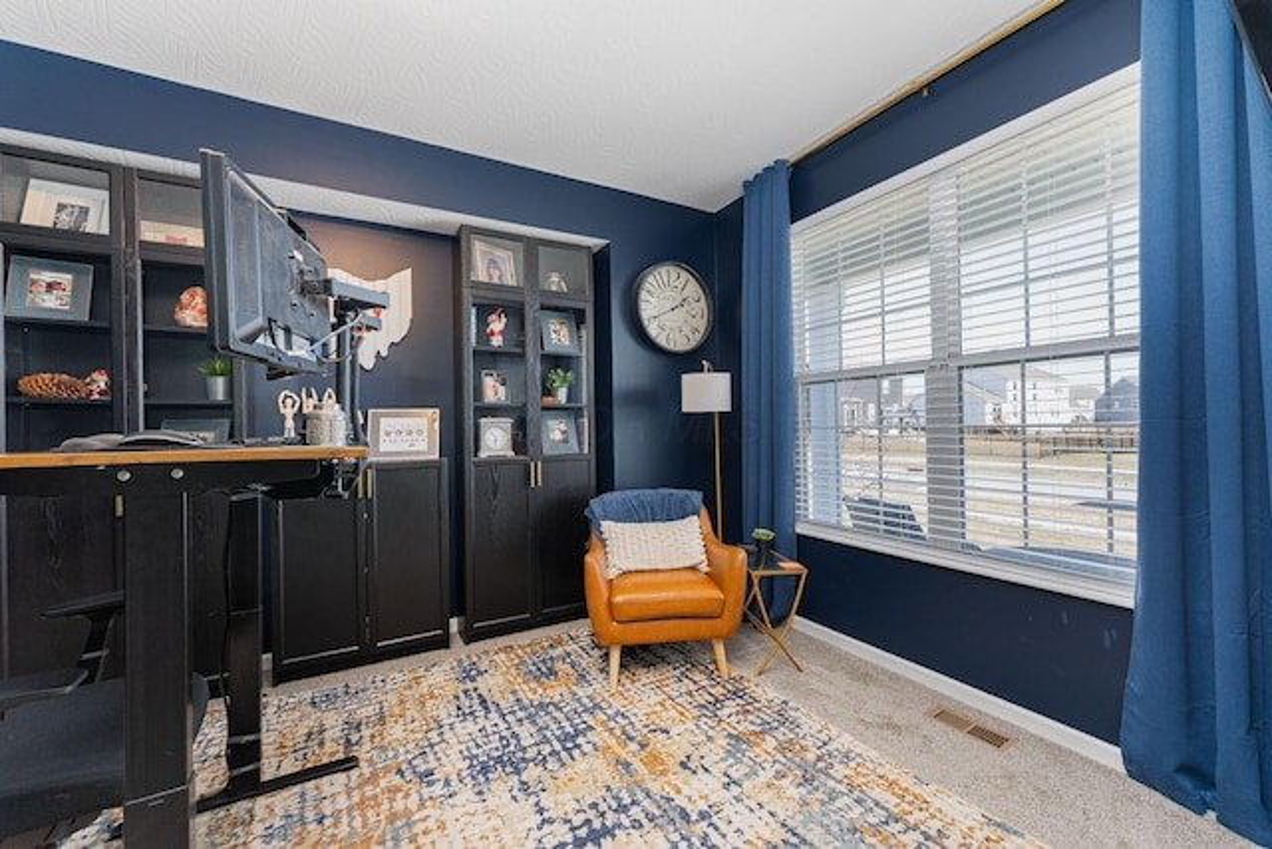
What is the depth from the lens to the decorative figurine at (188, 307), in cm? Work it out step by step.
Edge pixels: (191, 286), (191, 328)
True size parallel to the image plane ≈ 19.6 cm
Size in the image = 328 - 286 = 42 px
Focal length ≈ 530 px
Depth = focal length × true size / size in the image = 530 × 19.6 / 42 = 247.3 cm
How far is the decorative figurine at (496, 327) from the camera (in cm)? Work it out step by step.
Edge pixels: (499, 307), (493, 347)
True size parallel to the image plane ≈ 24.6 cm
Size in the image = √((499 - 493)² + (347 - 307)²) = 40 px
Depth = focal length × true size / size in the image = 530 × 24.6 / 40 = 325.9 cm
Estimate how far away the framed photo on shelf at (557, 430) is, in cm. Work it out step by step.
Edge pixels: (559, 411), (559, 454)
True size parallel to the image plane ≈ 28.3 cm
Size in the image = 454 - 411 = 43 px
Depth = focal length × true size / size in the image = 530 × 28.3 / 43 = 348.8 cm
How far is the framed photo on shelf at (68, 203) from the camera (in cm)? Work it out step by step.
Edge pixels: (23, 200), (108, 212)
True size parallel to the image plane ≈ 35.8 cm
Size in the image = √((108 - 23)² + (212 - 200)²) = 86 px
Depth = focal length × true size / size in the image = 530 × 35.8 / 86 = 220.6 cm
